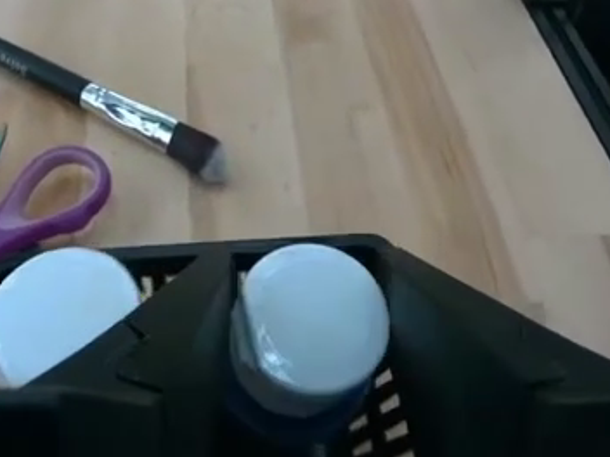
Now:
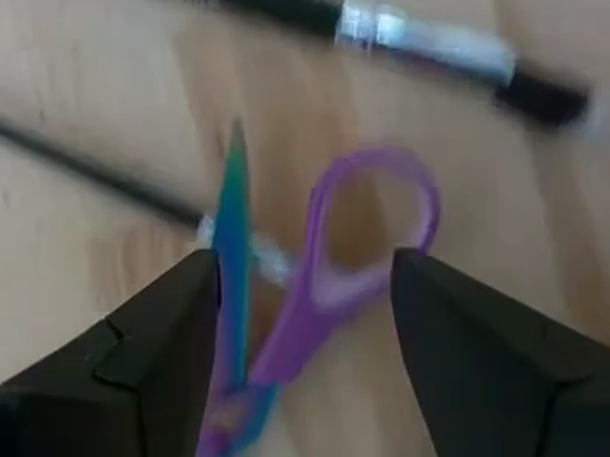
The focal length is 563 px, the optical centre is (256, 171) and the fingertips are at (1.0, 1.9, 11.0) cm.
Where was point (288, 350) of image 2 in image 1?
out of view
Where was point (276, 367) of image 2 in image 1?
out of view
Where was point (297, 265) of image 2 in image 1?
out of view
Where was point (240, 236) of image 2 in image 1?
out of view
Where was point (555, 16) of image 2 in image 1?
[223, 120]
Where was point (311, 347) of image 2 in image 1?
out of view
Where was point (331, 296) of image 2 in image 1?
[11, 225]
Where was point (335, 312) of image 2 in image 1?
[8, 232]
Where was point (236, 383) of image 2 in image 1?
out of view
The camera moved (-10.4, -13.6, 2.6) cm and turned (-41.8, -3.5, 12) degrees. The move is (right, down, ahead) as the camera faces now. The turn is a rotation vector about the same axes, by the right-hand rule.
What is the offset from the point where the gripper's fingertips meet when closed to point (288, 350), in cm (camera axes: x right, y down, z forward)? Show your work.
Same point in image 1: out of view, so can't triangulate
Depth ~ 14.9 cm
Right of the camera = (x - centre x) * depth / focal length = (288 - 256) * 14.9 / 563 = 0.8 cm
Down from the camera = (y - centre y) * depth / focal length = (350 - 171) * 14.9 / 563 = 4.7 cm
Offset = (right, down, depth) - fingertips = (0.8, 4.7, 14.9) - (1.0, 1.9, 11.0) = (-0.2, 2.8, 3.9) cm
Would closing now pinch that exact spot? no
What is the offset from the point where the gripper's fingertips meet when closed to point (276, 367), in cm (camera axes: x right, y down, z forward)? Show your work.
Same point in image 1: out of view, so can't triangulate
Depth ~ 15.0 cm
Right of the camera = (x - centre x) * depth / focal length = (276 - 256) * 15.0 / 563 = 0.5 cm
Down from the camera = (y - centre y) * depth / focal length = (367 - 171) * 15.0 / 563 = 5.2 cm
Offset = (right, down, depth) - fingertips = (0.5, 5.2, 15.0) - (1.0, 1.9, 11.0) = (-0.5, 3.3, 4.0) cm
Would closing now pinch that exact spot? no
